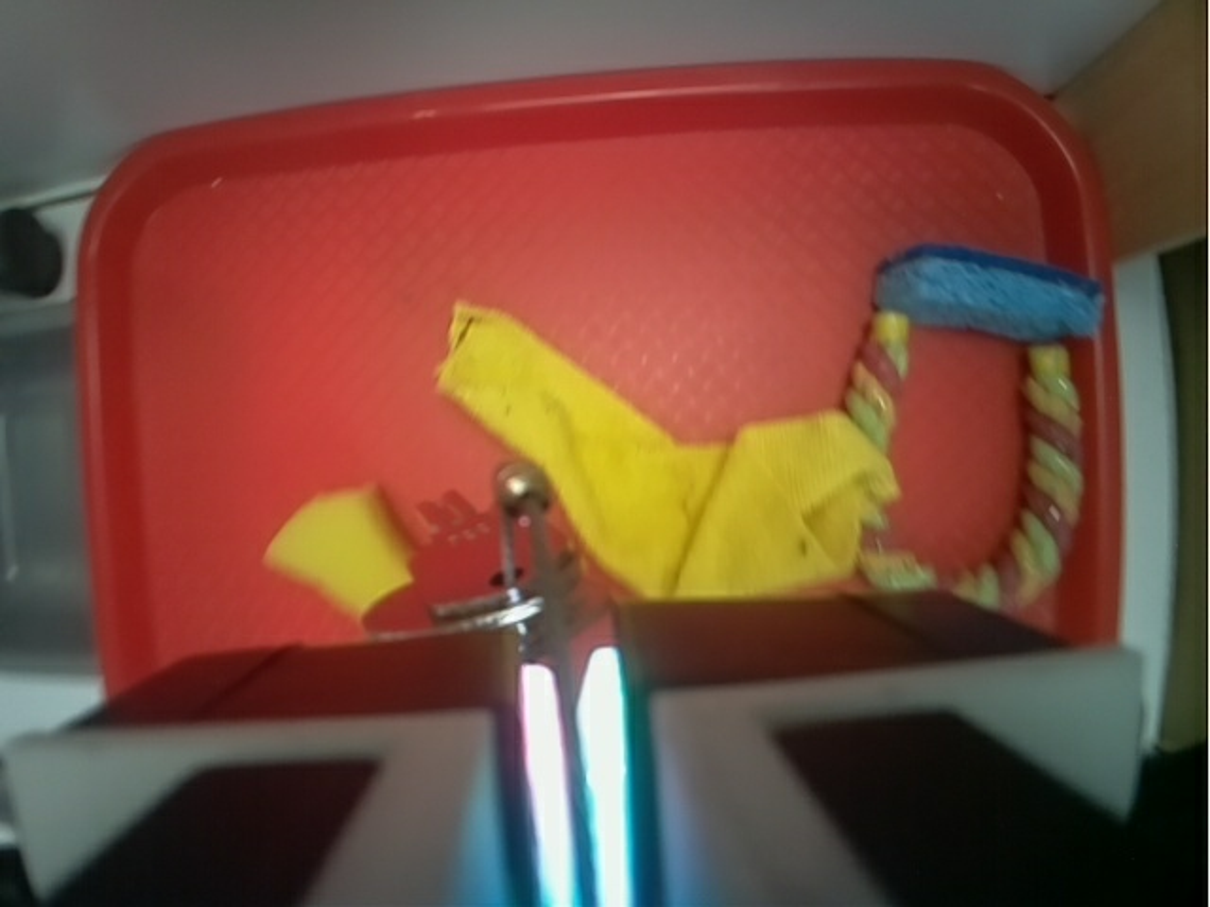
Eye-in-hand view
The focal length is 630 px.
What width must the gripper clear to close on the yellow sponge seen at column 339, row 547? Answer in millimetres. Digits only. 39
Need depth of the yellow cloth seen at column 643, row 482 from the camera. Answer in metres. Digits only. 0.223
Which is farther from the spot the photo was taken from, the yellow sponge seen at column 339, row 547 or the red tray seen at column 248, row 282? red tray
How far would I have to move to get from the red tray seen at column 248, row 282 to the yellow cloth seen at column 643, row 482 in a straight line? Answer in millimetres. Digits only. 183
